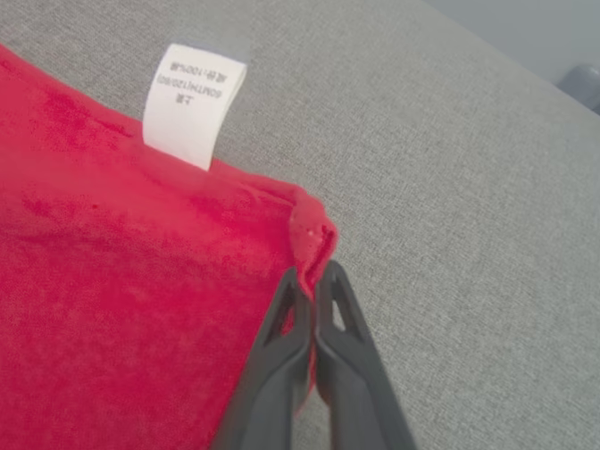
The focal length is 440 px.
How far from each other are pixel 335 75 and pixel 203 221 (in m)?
0.124

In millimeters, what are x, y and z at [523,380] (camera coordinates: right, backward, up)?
(94, -181, -66)

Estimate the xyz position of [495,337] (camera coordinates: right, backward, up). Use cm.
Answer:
(8.5, -18.8, -4.9)

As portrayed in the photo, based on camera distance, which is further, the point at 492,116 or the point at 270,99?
the point at 492,116

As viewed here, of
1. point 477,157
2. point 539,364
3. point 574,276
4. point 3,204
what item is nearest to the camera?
point 3,204

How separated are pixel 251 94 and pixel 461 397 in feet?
0.552

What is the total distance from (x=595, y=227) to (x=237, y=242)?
195mm

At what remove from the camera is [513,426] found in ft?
0.561

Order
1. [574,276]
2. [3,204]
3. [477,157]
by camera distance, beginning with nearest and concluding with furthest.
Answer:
[3,204]
[574,276]
[477,157]

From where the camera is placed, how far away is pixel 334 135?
222mm

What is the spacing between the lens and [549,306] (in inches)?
7.96

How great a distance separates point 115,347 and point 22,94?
11.6cm

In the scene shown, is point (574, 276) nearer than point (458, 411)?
No

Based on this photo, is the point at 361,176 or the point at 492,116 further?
the point at 492,116

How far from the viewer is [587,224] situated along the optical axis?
0.234 meters

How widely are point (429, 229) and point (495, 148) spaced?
7.6cm

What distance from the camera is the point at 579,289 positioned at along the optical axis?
8.31 inches

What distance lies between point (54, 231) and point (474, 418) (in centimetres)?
17.3

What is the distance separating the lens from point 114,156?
18.1 centimetres

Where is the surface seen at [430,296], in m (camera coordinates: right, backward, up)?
(0.057, -0.189, -0.031)

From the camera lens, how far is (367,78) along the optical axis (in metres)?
0.251

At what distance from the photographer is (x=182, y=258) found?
16.2cm

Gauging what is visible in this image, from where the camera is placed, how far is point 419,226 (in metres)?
0.206
